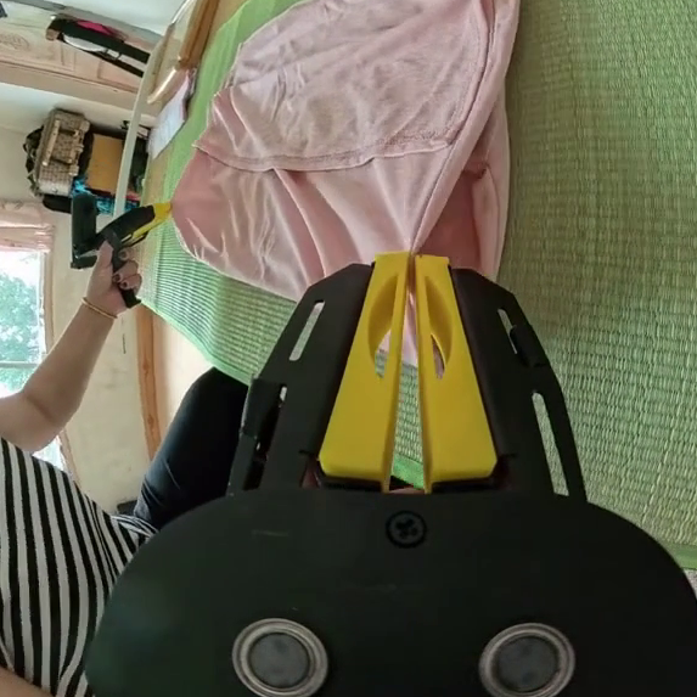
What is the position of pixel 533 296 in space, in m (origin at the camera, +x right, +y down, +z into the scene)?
(0.113, -0.029, 0.187)

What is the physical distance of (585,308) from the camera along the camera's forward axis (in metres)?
0.17

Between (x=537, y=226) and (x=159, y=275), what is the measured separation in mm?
844

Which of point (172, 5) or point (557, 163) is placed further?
point (172, 5)

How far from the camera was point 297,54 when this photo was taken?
32.4 cm

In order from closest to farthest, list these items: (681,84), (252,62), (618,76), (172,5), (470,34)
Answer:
1. (681,84)
2. (618,76)
3. (470,34)
4. (252,62)
5. (172,5)

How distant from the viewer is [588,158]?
14.6 cm

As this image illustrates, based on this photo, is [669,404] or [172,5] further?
[172,5]

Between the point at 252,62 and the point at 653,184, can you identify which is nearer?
the point at 653,184

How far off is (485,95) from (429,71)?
77 millimetres

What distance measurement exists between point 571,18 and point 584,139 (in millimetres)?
99

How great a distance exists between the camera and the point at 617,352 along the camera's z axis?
0.16 meters

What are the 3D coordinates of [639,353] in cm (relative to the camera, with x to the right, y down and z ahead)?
(15.9, 1.2, 14.7)

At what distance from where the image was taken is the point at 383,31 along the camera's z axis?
0.756 ft

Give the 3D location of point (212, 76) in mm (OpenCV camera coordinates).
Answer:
(-330, -562, 562)

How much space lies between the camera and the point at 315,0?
28.8cm

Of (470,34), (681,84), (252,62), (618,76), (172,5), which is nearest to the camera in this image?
(681,84)

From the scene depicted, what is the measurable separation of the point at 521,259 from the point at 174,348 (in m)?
2.77

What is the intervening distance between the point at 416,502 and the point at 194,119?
2.857 feet

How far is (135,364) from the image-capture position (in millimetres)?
2983

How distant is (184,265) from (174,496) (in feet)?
1.38

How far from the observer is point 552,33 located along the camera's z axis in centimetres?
13.4

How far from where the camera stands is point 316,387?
0.258ft
